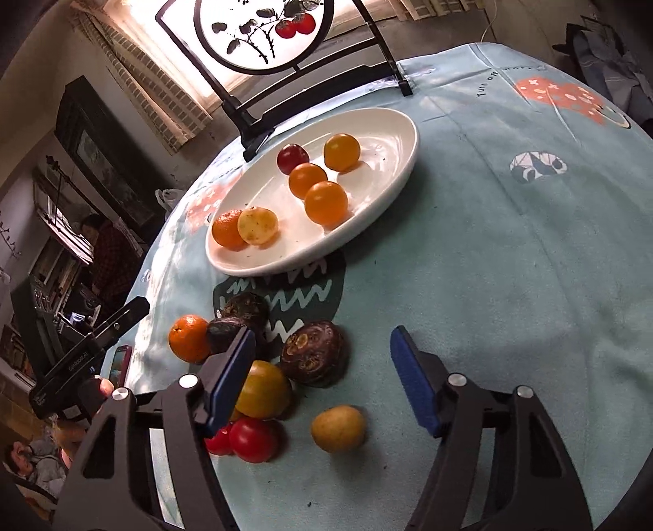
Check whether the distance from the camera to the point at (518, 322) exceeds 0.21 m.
No
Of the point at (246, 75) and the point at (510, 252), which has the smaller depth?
The point at (510, 252)
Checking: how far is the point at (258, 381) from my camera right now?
0.128 m
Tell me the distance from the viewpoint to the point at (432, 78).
0.313 m
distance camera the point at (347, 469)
0.102 m
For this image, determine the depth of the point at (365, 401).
0.122 m
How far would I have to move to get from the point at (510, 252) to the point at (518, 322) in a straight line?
0.046 m
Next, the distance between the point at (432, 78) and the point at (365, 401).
0.474 m
